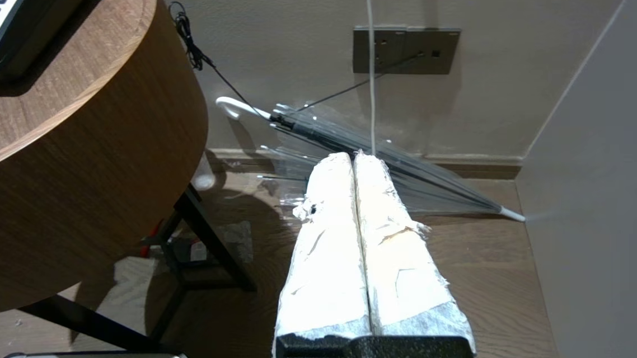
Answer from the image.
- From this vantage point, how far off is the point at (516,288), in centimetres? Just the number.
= 74.3
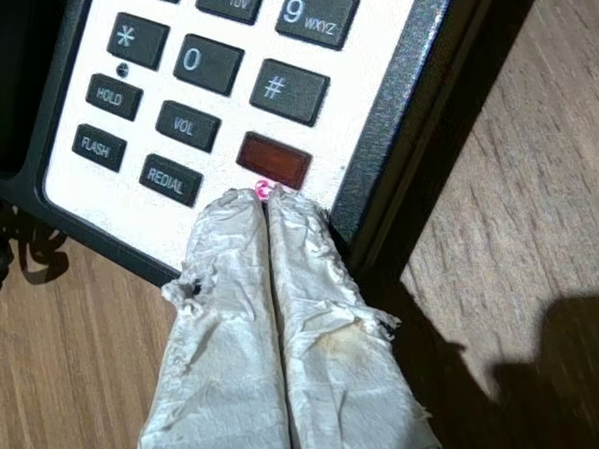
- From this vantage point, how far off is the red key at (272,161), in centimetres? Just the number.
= 12.7
